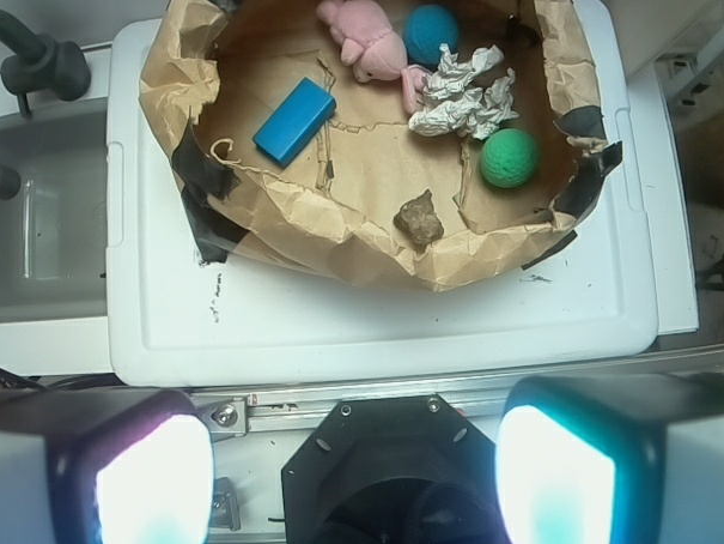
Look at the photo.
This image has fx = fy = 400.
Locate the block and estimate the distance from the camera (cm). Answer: (296,121), 27.9cm
